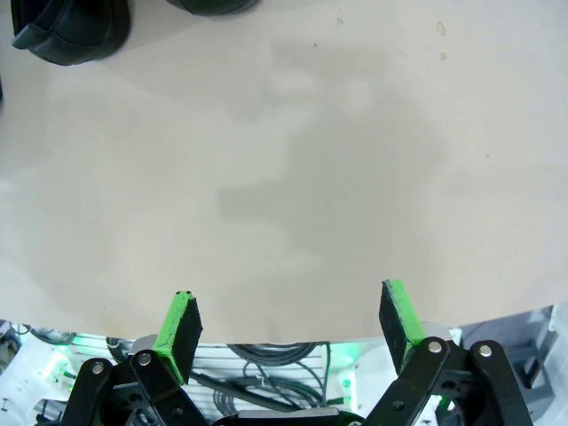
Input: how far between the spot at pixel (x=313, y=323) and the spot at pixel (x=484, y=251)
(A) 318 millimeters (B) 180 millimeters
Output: B
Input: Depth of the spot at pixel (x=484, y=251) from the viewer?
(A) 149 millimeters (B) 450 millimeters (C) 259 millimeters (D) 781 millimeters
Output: C
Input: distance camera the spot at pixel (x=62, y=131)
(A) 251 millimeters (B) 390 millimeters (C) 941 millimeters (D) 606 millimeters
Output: A
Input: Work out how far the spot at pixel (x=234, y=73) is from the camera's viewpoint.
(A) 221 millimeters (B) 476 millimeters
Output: A
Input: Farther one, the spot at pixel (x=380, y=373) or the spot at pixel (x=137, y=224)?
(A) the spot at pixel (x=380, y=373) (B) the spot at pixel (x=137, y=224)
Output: A
